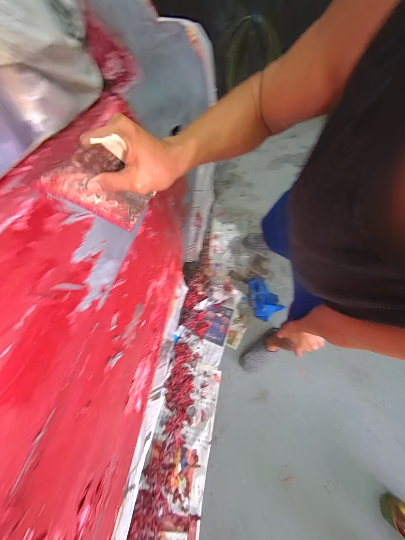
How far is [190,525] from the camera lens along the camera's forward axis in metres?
0.724

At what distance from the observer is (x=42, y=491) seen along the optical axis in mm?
210

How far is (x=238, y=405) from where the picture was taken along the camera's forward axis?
2.890ft

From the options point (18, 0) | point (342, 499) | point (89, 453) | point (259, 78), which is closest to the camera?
point (18, 0)

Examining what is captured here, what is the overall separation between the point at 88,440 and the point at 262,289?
0.956 metres

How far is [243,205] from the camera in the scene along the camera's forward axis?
4.806ft

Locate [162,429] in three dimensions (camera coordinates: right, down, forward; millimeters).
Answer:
(-189, 752, 859)

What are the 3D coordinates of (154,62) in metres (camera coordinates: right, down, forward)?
(-0.109, -0.476, 0.418)

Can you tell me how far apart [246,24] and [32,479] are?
2969 mm

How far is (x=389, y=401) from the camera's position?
89.0cm

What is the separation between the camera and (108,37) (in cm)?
29.5

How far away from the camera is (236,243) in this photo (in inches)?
50.07

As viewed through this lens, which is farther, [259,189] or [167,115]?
[259,189]

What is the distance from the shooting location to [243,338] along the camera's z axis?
3.306ft

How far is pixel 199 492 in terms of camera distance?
29.80 inches

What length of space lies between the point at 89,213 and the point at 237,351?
3.143 feet

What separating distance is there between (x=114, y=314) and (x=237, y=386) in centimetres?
85.7

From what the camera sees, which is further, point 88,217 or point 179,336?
point 179,336

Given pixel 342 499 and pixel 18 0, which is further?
pixel 342 499

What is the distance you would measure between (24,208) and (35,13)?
0.173 meters

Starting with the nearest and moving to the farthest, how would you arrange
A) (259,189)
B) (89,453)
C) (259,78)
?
(259,78) → (89,453) → (259,189)

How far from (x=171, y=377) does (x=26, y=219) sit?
0.952 meters

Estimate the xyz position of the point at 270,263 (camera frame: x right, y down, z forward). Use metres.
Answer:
(0.443, -0.043, 1.197)
